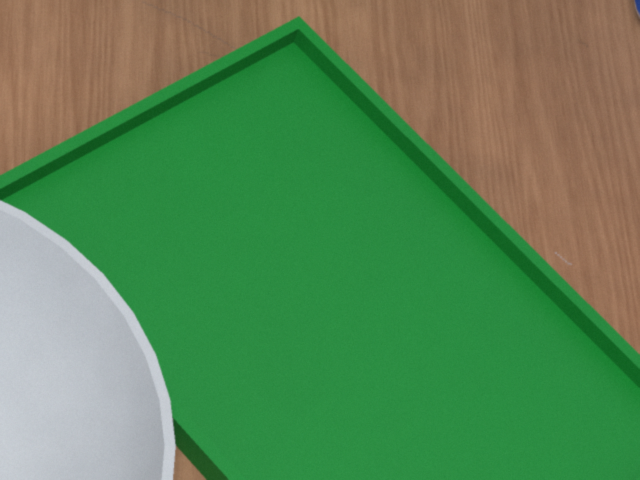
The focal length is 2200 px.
What's the z-distance of pixel x=442, y=322 from the camera in millimeters?
Answer:
696
How much distance separates the camera from pixel x=593, y=188 in millimeters?
Answer:
750
What is the distance between the camera and pixel x=408, y=43 in millimeters?
Answer:
769
So is pixel x=49, y=345 further from the camera than 350 millimetres, would you say?
Answer:
Yep.
